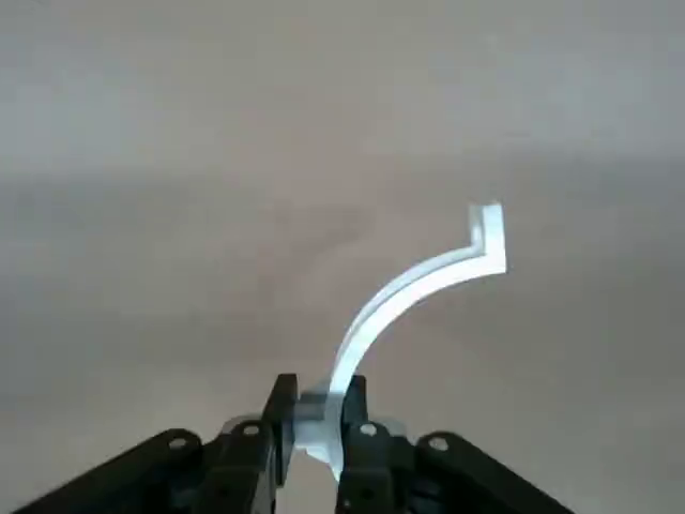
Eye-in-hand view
What's the camera depth reading for the small clamp seen at (420,283)?
A: 5 in B: 11 in C: 2 in D: 25 in
Answer:
A
I want the one farther from the camera, the spot at (650,241) or the spot at (88,485).
A: the spot at (650,241) B: the spot at (88,485)
Answer:
A
How far away from the viewer does the spot at (341,159) sit?
A: 4 in B: 9 in
Answer:
B
